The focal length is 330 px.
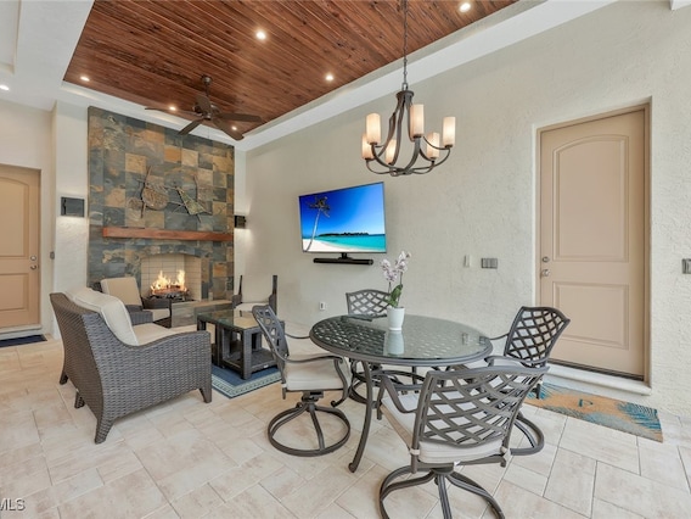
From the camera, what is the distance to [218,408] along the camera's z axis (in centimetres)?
247

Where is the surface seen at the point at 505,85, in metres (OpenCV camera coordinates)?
(1.50, -1.64, 3.17)

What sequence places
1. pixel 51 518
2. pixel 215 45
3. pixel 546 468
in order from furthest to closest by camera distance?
1. pixel 215 45
2. pixel 546 468
3. pixel 51 518

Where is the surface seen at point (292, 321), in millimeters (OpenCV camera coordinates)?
(-873, 996, 5279)

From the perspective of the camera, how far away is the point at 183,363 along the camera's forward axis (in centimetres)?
240

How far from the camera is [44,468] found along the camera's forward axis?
1720mm

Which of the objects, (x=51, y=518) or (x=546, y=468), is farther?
(x=546, y=468)

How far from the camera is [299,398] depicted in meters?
2.66

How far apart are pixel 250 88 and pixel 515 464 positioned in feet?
14.8

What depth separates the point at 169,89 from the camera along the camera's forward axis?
4043 millimetres

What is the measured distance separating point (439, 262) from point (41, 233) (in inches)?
212

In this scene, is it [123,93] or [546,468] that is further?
[123,93]

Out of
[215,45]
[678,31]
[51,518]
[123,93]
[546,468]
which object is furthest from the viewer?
[123,93]

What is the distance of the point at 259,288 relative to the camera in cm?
590

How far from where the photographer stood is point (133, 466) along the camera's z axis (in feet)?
5.84

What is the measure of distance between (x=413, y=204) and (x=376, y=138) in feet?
5.33

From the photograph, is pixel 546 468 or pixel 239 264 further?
pixel 239 264

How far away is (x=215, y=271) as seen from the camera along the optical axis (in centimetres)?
580

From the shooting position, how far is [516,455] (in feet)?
6.55

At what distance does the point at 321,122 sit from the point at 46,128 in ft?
12.7

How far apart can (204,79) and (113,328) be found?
122 inches

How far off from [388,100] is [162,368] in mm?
3704

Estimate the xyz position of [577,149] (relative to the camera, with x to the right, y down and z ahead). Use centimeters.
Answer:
(201, -96, 297)
